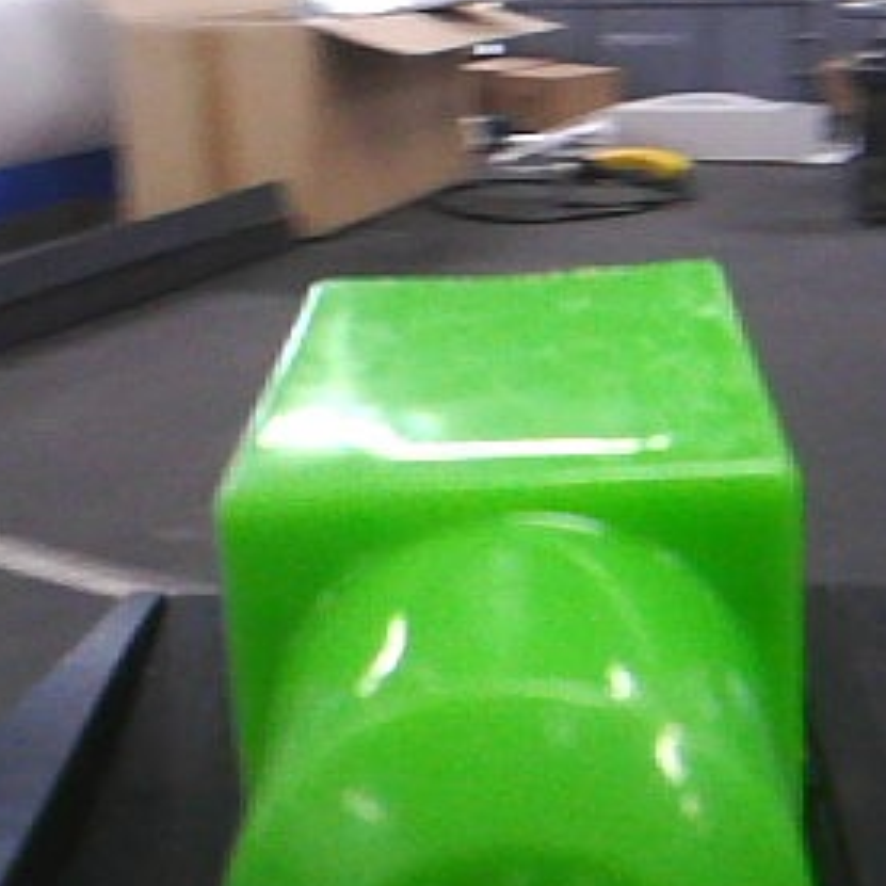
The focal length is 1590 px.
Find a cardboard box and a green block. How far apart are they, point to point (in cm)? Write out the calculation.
Cardboard box: at (273, 75), depth ~ 172.6 cm
Green block: at (516, 570), depth ~ 9.1 cm
Gap across the image ~ 31.6 cm
Depth gap = 172.6 - 9.1 = 163.5 cm
Total distance = sqrt(gap across the image**2 + depth gap**2) = sqrt(31.6**2 + 163.5**2) = 166.5 cm
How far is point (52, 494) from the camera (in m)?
1.04
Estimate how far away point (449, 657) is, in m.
0.09
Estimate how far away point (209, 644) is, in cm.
12.1
